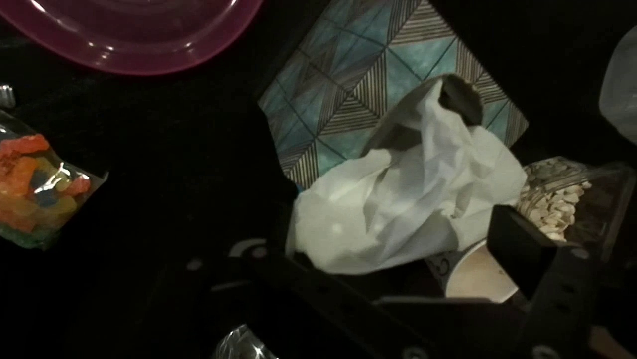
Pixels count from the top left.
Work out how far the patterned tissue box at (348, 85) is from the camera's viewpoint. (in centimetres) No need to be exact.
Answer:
18 cm
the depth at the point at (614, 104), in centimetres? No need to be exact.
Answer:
39 cm
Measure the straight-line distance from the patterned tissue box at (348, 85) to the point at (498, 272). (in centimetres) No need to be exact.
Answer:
23 cm
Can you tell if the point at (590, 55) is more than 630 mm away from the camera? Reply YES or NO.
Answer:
NO
